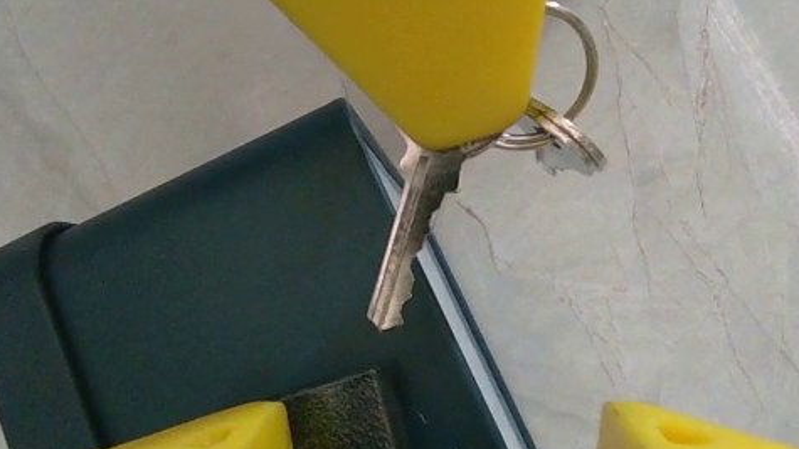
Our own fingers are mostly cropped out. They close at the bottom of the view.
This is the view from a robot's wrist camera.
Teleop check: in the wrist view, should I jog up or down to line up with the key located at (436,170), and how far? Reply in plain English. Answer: Estimate: 36 mm up.
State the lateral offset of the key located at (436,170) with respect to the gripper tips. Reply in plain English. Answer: Estimate: 1 mm left.
